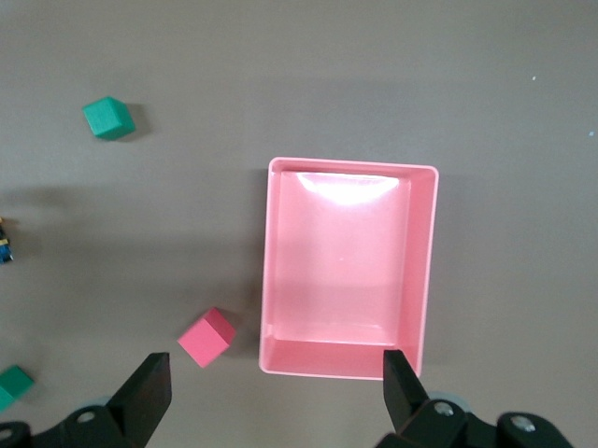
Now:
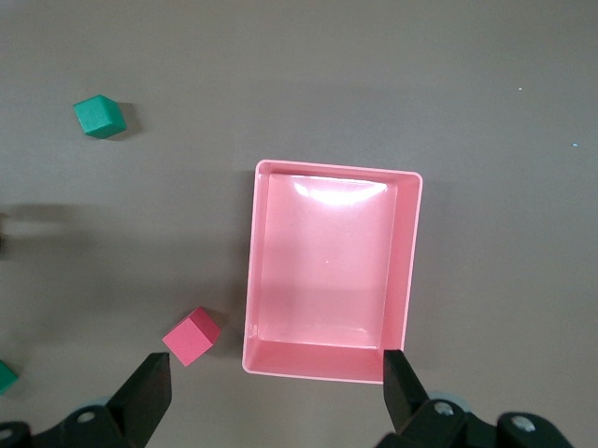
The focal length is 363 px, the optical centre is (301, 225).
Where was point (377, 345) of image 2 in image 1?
[394, 342]
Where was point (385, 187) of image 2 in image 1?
[398, 181]
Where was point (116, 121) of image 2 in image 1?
[125, 123]
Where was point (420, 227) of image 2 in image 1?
[434, 221]
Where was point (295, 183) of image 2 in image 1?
[308, 180]
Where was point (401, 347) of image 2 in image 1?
[419, 344]
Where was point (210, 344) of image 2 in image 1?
[226, 345]
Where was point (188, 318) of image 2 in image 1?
[202, 319]
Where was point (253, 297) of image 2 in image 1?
[269, 296]
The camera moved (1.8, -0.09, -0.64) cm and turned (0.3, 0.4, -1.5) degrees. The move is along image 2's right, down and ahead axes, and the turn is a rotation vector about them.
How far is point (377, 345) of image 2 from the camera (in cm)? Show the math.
Match in image 1: (394, 342)
Lens distortion: small
Without the rotation = (394, 342) rotated by (-0.3, -0.4, 1.5) degrees = (388, 346)
Shift in x = 388 − 377 = 11 px
Pixels from centre = 388 − 301 = 87 px
Depth = (focal length × move right − pixels from centre × move ahead) / shift = (363 × 1.8 − 87 × (-0.64)) / 11 = (653.4 − (-55.68)) / 11 = 709.08 / 11 = 64.5 cm
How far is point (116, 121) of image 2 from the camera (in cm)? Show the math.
Match in image 1: (125, 123)
Lens distortion: small
Without the rotation = (125, 123) rotated by (-0.3, -0.4, 1.5) degrees = (125, 120)
Shift in x = 125 − 116 = 9 px, too small to triangulate
Depth by eye ≈ 57.9 cm
